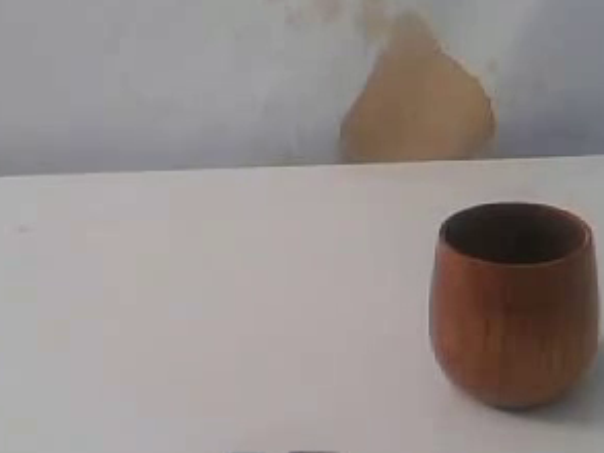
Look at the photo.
Distance of the point at (x=378, y=309) from the lens, in mm? ~532 millimetres
Distance of the wooden cup at pixel (x=514, y=305) from the lens, in mm? ~417 millimetres
Distance of the point at (x=44, y=396) from the lens, in mm? ~478 millimetres
Distance of the point at (x=576, y=365) from the lens, in mm? ~433 millimetres
Distance of the point at (x=42, y=400) from the lens, in mm? ~475 millimetres
Distance of the point at (x=11, y=141) from the lens, in mm? ~729 millimetres
